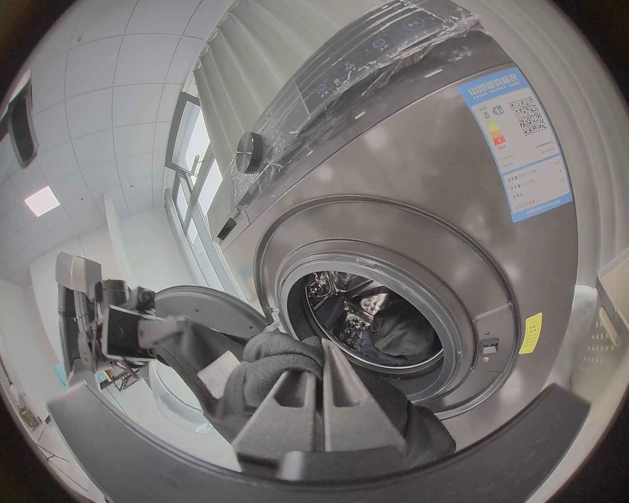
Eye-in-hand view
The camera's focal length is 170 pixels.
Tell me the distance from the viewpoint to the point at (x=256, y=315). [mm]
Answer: Maybe 363 millimeters.
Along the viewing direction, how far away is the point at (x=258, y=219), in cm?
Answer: The point at (x=258, y=219) sits about 26.5 centimeters away.
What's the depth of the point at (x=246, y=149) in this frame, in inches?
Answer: Close to 8.0 inches.
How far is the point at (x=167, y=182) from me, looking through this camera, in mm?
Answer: Depth: 2484 millimeters.
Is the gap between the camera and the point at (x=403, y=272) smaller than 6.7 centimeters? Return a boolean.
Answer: False
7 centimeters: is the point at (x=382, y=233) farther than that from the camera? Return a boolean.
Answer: True
